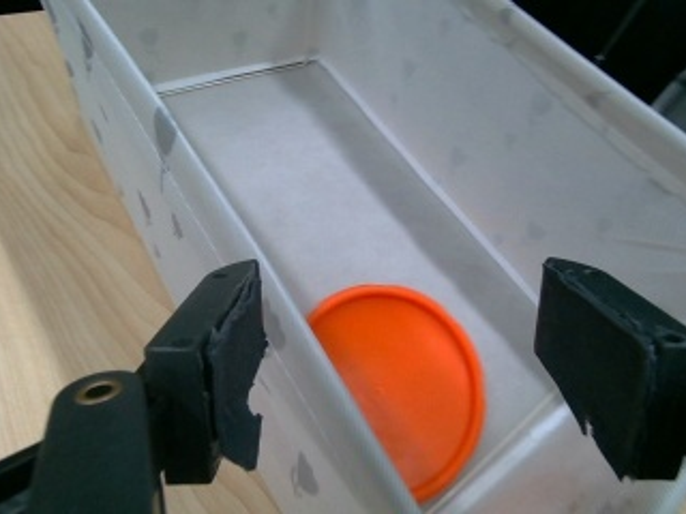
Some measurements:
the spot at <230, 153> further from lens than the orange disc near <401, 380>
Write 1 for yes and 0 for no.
1
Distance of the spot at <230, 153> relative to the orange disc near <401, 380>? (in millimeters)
261 millimeters
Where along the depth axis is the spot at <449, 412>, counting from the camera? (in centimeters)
33.1 centimeters
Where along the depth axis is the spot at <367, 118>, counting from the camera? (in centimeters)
50.3 centimeters
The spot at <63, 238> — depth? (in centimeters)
36.5 centimeters
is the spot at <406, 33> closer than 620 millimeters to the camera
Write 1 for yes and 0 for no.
1
